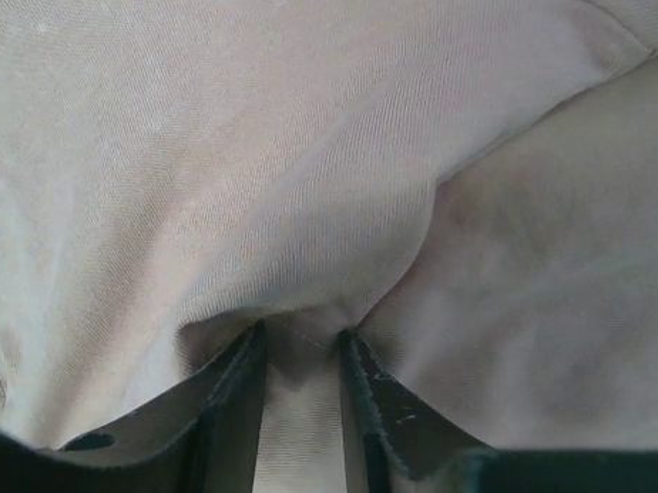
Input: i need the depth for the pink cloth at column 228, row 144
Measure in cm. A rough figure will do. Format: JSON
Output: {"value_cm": 14}
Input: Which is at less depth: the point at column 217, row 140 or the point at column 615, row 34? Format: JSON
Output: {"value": "point at column 615, row 34"}
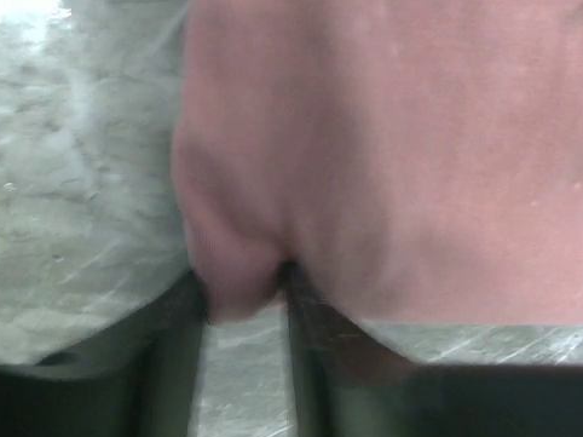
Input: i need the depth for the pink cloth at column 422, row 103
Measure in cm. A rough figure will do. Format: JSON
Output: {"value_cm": 11}
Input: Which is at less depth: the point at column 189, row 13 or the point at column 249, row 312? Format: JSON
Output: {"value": "point at column 189, row 13"}
